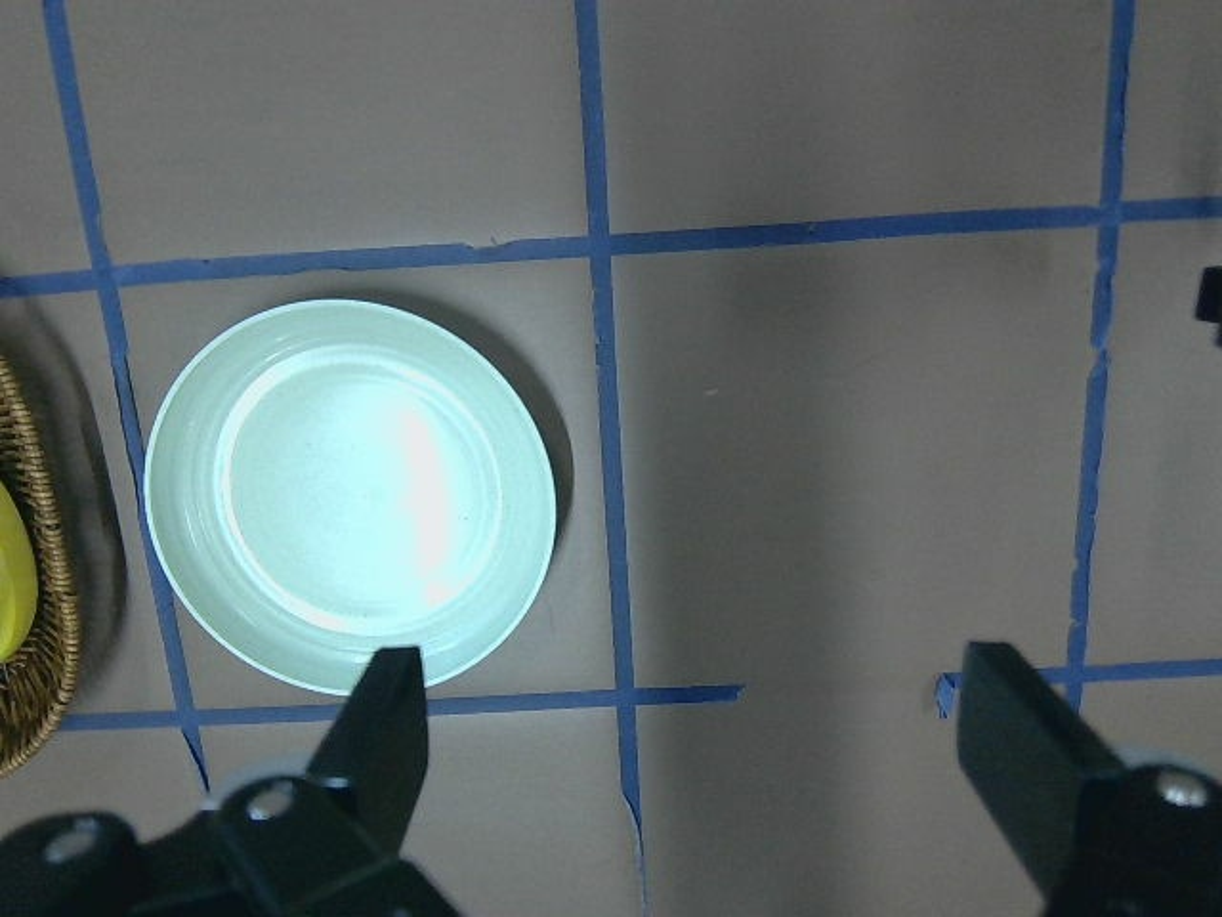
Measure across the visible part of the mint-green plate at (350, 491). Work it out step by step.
Real size ≈ 19.6 cm
Edge pixels: (148, 515), (551, 473)
Apparent size = √((551 - 148)² + (515 - 473)²) = 405 px
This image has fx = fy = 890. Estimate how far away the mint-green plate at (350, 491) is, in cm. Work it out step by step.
Depth = focal length × real size / apparent size = 890 × 19.6 / 405 = 43.1 cm
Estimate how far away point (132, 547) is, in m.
0.46
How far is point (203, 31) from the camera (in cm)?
40.0
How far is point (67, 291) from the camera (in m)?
0.43
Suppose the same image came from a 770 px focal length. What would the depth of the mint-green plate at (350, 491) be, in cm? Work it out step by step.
Depth = focal length × real size / apparent size = 770 × 19.6 / 405 = 37.3 cm
